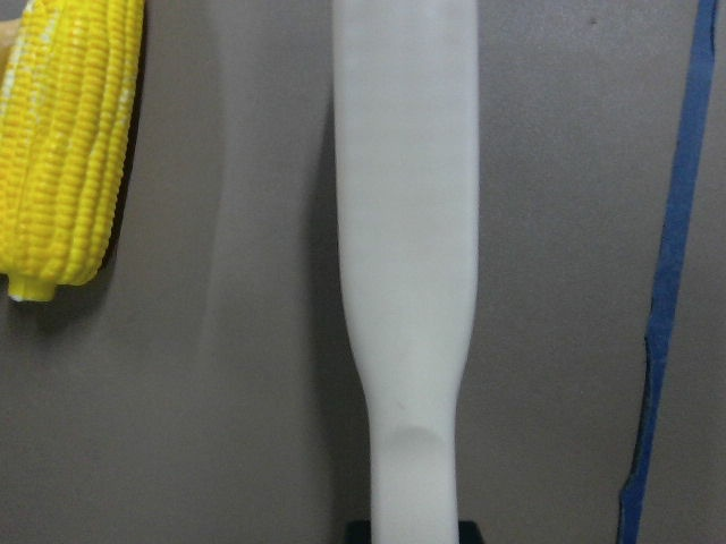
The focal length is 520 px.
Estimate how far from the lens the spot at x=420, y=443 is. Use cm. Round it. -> Close to 12 centimetres.
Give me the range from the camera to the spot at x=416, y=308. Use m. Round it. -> I'd estimate 0.12 metres.
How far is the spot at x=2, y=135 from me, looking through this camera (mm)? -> Roughly 210 millimetres.
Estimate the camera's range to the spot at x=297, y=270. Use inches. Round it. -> About 9 inches from the camera.
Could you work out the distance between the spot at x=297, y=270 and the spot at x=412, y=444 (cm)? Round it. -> Roughly 13 centimetres in a straight line.
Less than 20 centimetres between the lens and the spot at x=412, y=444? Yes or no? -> Yes
